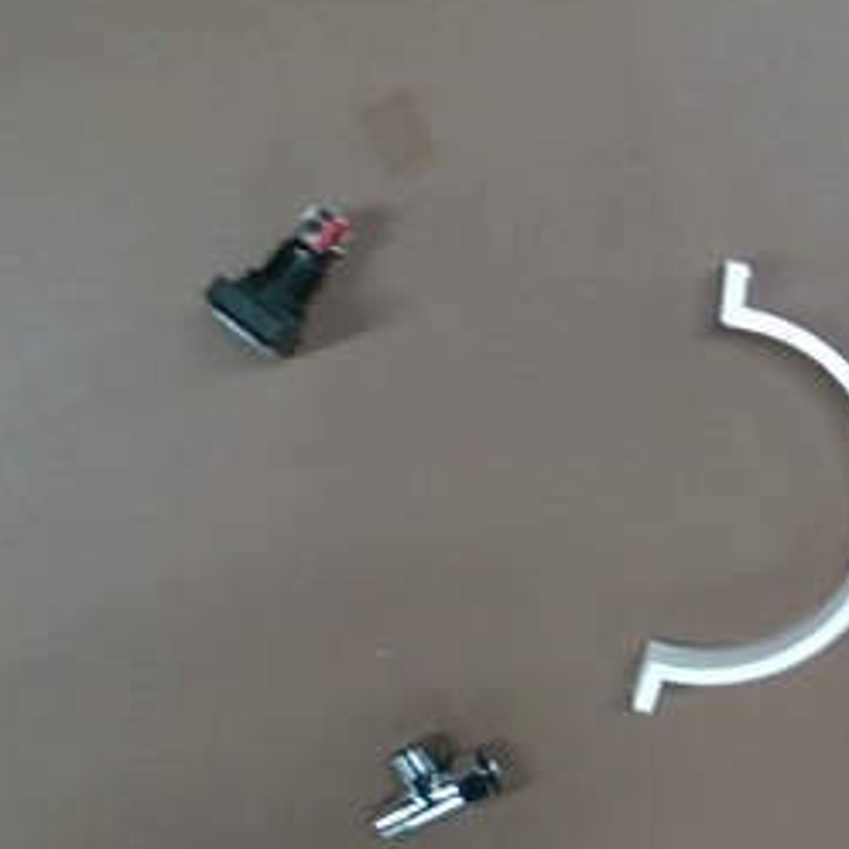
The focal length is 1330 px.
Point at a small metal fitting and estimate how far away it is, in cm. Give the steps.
Pixel: (433, 785)
Endpoints: (384, 801), (487, 755)
Size in the image = √((487 - 384)² + (801 - 755)²) = 113 px
True size ≈ 5.4 cm
Depth = focal length × true size / size in the image = 1330 × 5.4 / 113 = 63.6 cm
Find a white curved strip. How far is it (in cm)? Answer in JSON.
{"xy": [689, 665], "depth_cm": 57.7}
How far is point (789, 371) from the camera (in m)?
0.560
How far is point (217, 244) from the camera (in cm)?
55.8
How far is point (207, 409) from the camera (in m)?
0.574
